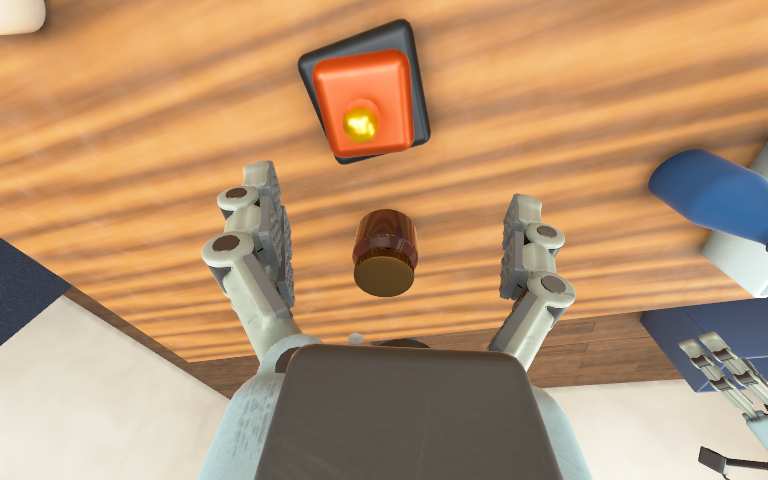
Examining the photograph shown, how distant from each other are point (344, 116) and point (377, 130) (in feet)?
0.090

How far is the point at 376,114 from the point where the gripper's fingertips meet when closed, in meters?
0.105

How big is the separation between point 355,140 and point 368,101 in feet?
0.110

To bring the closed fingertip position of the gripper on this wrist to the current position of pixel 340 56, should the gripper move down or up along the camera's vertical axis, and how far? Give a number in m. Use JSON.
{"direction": "up", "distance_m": 0.142}

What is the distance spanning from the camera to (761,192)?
23.7 centimetres

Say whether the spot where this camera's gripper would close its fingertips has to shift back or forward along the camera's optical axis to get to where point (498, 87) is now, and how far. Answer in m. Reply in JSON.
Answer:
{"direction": "forward", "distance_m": 0.123}

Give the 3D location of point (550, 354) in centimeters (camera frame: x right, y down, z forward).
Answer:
(121.9, 83.9, 198.8)

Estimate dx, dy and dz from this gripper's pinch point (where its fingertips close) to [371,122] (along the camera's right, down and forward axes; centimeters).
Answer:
(-1.5, -7.0, 6.3)

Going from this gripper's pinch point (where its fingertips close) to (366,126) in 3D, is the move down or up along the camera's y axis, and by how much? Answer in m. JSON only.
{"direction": "up", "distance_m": 0.067}

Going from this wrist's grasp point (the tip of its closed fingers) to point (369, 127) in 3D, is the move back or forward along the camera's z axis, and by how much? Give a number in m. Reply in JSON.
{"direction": "forward", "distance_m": 0.063}

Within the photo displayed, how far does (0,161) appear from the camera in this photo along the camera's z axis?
1.133 ft

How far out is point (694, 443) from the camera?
1859 millimetres

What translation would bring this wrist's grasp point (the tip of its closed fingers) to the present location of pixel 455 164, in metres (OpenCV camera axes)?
(0.078, -0.070, 0.176)

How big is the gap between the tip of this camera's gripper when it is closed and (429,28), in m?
0.197

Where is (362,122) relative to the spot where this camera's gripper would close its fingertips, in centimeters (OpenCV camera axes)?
(-2.2, -6.9, 6.1)

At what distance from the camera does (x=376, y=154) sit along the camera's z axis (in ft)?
0.893

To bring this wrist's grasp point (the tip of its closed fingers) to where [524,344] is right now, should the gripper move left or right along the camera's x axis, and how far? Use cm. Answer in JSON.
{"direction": "right", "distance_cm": 3.5}

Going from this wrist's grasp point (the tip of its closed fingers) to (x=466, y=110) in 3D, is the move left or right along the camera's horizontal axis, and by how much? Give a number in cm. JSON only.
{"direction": "right", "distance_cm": 8.0}

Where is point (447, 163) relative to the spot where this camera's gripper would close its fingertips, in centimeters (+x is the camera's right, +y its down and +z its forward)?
(6.9, -7.1, 17.6)

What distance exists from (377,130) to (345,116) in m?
0.027
